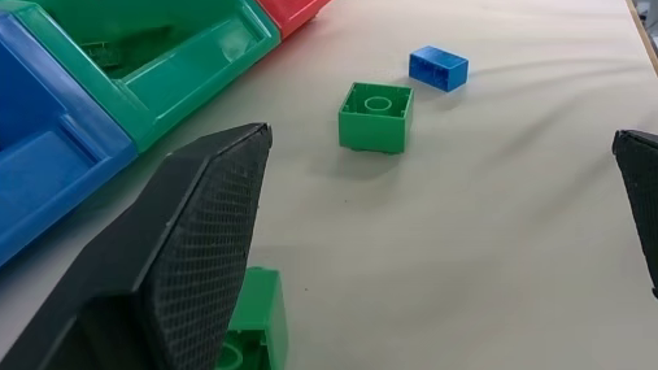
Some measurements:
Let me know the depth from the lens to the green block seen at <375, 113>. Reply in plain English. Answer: Maybe 0.249 m.
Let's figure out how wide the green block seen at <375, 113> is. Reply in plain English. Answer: I'd put it at 0.034 m.
